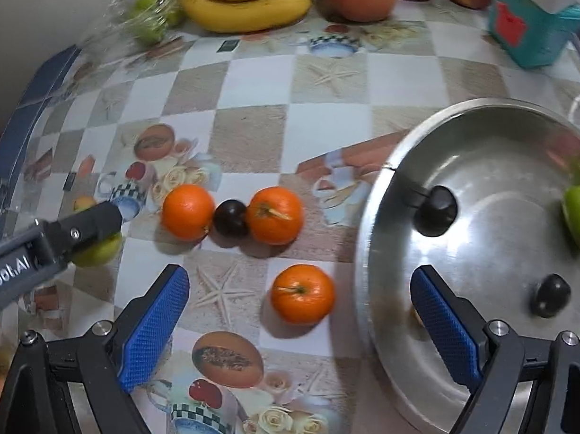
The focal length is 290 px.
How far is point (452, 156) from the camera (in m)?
0.18
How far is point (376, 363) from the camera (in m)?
0.13
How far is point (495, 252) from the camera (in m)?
0.16
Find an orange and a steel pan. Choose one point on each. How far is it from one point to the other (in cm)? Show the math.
Orange: pixel (303, 294), depth ≈ 15.3 cm
Steel pan: pixel (394, 165), depth ≈ 16.6 cm
Difference in the image plane ≈ 9.0 cm
Depth difference = 16.6 - 15.3 = 1.3 cm
Straight-line distance = √(difference in the image plane² + depth difference²) = √(9.0² + 1.3²) = 9.1 cm
